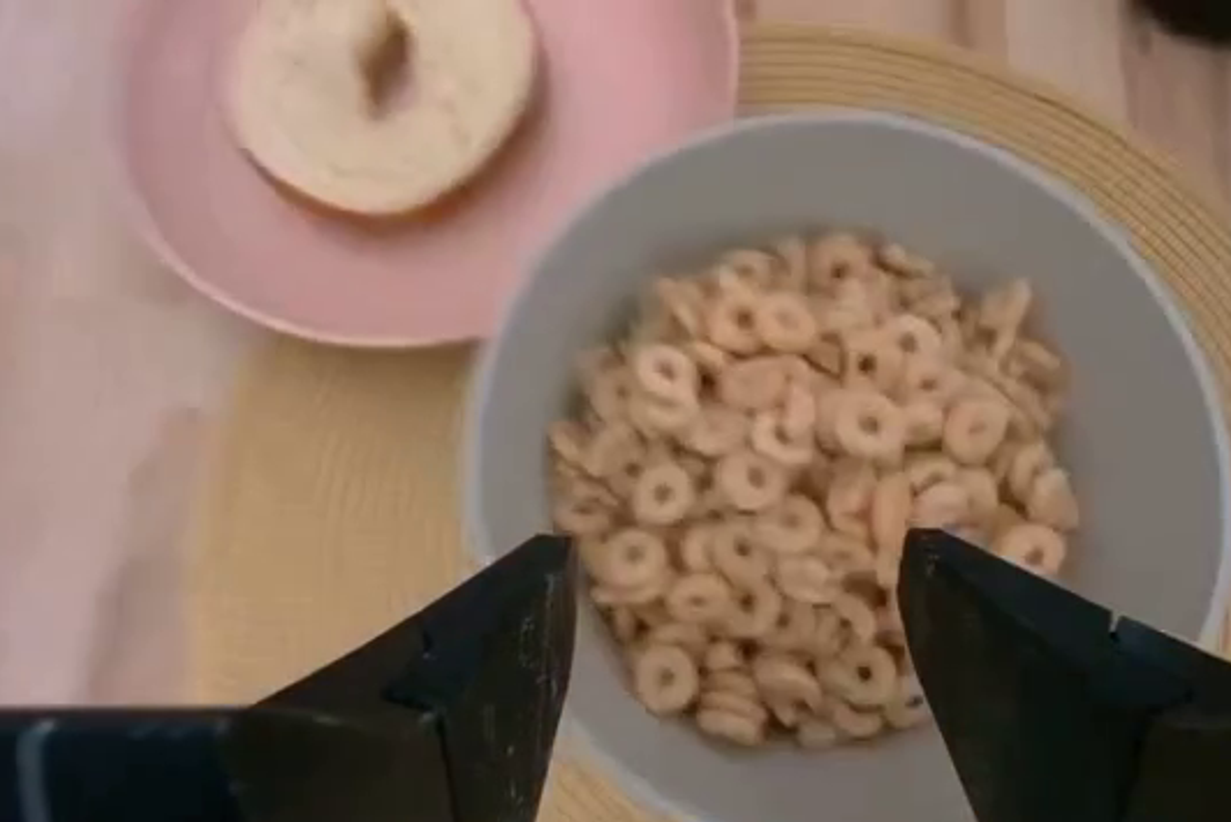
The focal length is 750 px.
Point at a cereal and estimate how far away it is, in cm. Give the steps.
Location: (817, 413)
Edge pixels: (553, 509), (1068, 474)
Size in pixels = √((1068 - 553)² + (509 - 474)²) = 516 px
True size ≈ 12.4 cm
Depth = focal length × true size / size in pixels = 750 × 12.4 / 516 = 18.0 cm
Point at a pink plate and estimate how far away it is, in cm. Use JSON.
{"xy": [345, 281], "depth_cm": 23.0}
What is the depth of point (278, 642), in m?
0.207
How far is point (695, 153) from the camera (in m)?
0.173
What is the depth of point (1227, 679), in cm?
6.3
